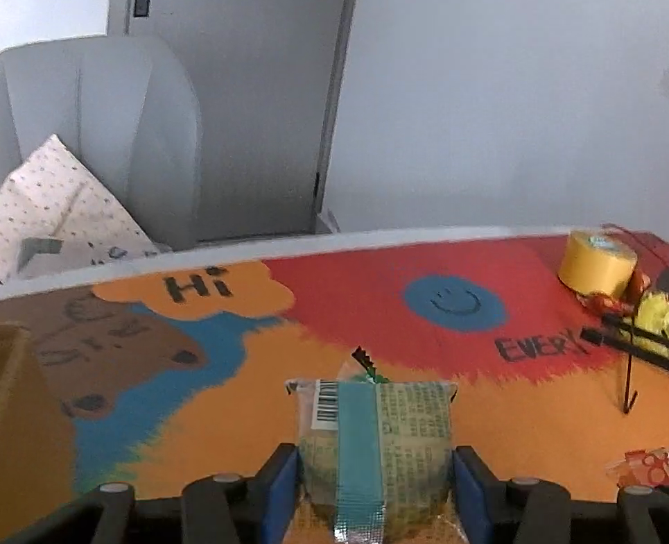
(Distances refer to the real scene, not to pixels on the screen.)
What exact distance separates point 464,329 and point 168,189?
0.681 metres

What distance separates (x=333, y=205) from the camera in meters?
2.046

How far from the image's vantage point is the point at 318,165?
2081mm

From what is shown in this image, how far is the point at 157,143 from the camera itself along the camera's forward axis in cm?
90.2

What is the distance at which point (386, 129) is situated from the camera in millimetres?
1653

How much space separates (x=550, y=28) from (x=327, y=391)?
1.115m

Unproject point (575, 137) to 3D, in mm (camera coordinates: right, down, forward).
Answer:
(489, -291, 968)

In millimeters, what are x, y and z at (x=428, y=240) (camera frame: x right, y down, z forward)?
(101, -35, 559)

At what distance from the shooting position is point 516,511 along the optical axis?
94 mm

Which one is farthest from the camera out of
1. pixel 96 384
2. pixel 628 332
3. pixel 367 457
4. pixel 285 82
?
pixel 285 82

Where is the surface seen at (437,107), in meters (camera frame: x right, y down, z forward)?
(0.281, -0.471, 1.395)

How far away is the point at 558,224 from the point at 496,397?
0.809m

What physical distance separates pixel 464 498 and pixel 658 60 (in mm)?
957

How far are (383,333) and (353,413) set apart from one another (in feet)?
0.810

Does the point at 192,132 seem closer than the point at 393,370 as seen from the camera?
No

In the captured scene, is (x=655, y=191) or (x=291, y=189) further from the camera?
(x=291, y=189)

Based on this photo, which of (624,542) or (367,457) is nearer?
(624,542)

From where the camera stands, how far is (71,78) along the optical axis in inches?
33.41

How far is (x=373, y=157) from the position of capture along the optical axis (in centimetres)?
174.2

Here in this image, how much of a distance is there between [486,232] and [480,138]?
28.26 inches

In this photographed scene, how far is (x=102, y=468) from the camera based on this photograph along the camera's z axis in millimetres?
248

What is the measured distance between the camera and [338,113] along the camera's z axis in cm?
195.3

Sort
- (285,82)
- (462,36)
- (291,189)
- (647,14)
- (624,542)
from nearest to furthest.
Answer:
1. (624,542)
2. (647,14)
3. (462,36)
4. (285,82)
5. (291,189)
